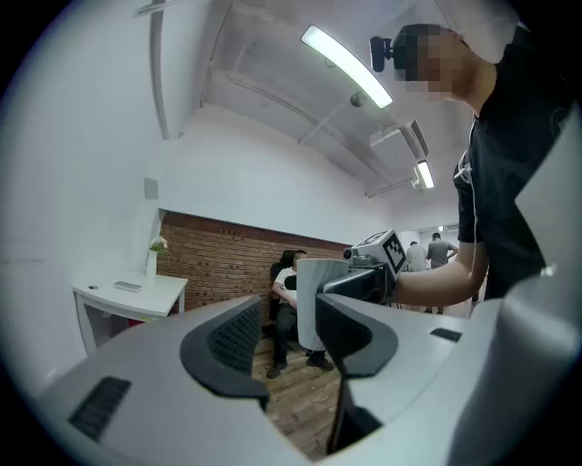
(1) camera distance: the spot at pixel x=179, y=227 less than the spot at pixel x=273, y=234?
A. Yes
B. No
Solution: A.
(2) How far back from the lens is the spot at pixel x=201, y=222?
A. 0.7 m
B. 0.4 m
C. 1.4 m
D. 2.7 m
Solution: C.
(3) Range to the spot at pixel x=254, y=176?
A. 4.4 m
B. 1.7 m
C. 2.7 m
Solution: B.
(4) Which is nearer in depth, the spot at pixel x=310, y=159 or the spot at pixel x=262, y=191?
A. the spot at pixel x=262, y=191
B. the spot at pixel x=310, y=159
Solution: A.
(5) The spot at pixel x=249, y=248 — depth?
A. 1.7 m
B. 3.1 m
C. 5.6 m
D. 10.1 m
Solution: A.
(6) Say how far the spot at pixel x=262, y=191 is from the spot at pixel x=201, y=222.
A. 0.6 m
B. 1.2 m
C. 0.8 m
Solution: C.
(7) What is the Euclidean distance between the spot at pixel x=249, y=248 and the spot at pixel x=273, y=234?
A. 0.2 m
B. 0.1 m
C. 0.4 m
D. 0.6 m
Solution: C.
